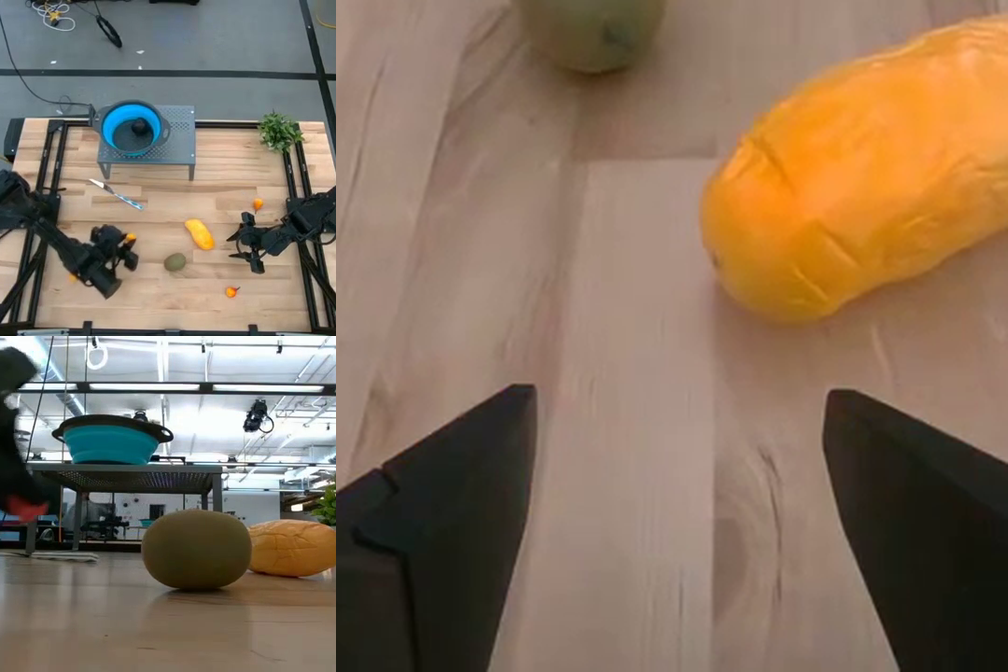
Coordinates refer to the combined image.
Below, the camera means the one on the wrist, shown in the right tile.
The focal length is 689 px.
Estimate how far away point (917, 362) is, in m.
0.172
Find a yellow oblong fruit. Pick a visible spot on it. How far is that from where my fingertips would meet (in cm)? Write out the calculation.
Where the fingertips would meet: pixel (697, 412), depth ≈ 10.9 cm
Yellow oblong fruit: pixel (905, 162), depth ≈ 14.6 cm
Forward = object depth - fingertip depth = 14.6 - 10.9 = 3.7 cm
Right of the fingertips ≈ 4.8 cm
Down from the fingertips ≈ -4.7 cm
Distance = √(forward² + right² + down²) = √(3.7² + 4.8² + (-4.7)²) = 7.7 cm
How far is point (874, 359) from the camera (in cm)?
17.3
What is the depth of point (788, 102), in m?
0.162
